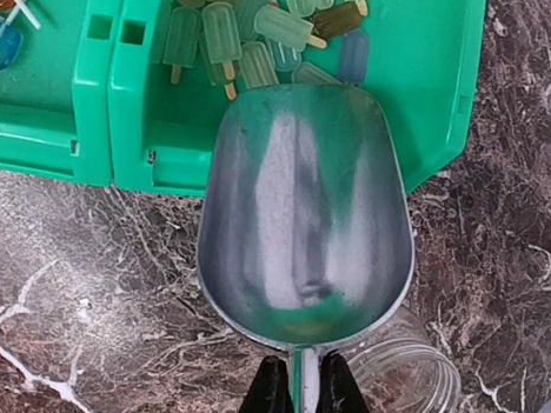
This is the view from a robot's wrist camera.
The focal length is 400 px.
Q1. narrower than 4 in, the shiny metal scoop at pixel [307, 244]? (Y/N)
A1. Y

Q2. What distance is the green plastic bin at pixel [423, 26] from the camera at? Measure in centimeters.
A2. around 15.9 cm

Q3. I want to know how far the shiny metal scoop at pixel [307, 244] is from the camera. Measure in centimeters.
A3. around 11.4 cm

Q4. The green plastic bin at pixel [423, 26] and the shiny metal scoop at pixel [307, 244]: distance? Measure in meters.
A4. around 0.106 m

